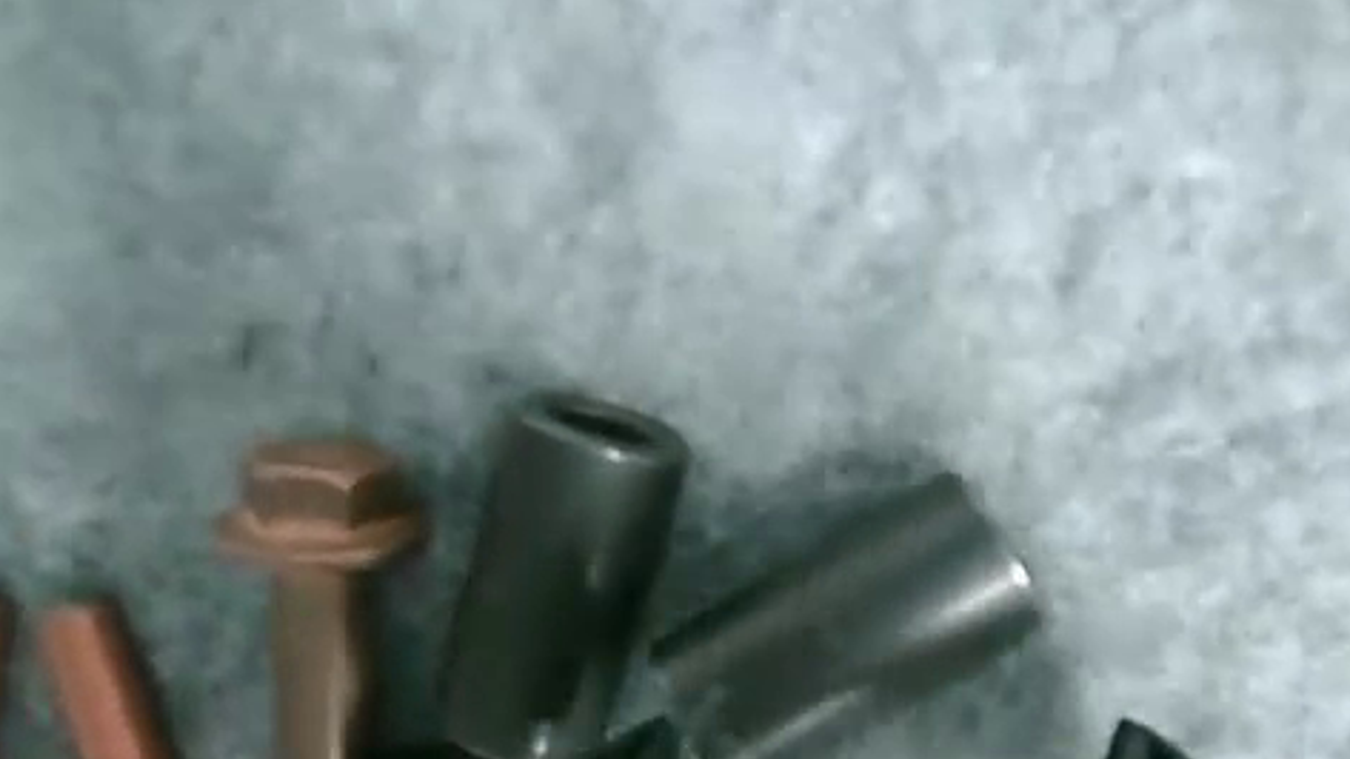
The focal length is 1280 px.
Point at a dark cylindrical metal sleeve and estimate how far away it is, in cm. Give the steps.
Location: (911, 597)
Edge pixels: (680, 726), (1004, 545)
Apparent span = √((1004 - 680)² + (726 - 545)²) = 371 px
True span ≈ 3.5 cm
Depth = focal length · true span / apparent span = 1280 · 3.5 / 371 = 12.1 cm
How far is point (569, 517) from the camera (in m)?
0.117
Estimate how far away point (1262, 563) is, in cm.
12.4
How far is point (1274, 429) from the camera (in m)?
0.121
